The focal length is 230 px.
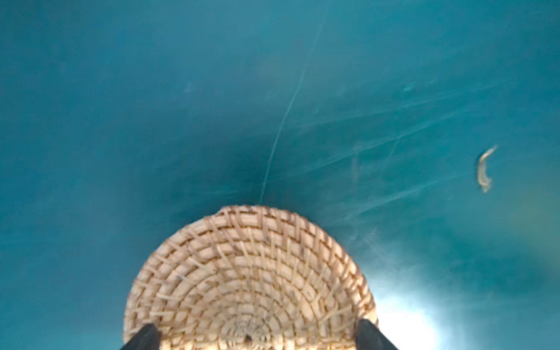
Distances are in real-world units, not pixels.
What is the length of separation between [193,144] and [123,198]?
35 millimetres

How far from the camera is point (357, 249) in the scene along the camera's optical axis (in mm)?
98

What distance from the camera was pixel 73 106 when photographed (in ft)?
0.276

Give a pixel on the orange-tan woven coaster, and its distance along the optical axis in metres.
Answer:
(251,263), 0.084 metres

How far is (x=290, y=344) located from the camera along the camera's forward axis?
0.086 meters

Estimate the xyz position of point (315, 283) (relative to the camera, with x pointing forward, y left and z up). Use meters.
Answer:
(0.086, -0.013, -0.038)

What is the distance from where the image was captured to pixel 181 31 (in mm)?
87

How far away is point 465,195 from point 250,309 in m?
0.094

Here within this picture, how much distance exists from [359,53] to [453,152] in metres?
0.051

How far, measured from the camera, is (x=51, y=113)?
8.4cm

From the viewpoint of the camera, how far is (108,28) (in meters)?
0.084

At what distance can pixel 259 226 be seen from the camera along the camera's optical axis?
0.083 meters

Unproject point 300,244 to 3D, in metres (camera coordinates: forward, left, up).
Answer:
(0.085, -0.007, -0.024)

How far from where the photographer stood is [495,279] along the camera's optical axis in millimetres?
104

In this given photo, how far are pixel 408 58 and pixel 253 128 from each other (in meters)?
0.061
